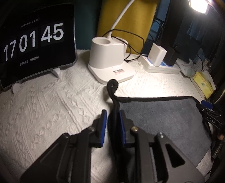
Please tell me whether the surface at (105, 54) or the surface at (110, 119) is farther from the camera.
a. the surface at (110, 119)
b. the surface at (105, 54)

b

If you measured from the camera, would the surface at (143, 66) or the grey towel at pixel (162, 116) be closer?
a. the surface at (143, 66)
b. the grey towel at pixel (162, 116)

b

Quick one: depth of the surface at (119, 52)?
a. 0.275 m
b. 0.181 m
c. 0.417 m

b

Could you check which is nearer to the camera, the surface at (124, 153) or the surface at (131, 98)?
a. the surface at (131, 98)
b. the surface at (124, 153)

b

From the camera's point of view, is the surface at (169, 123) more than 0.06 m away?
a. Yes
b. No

a

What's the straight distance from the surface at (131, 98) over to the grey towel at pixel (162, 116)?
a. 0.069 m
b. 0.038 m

a

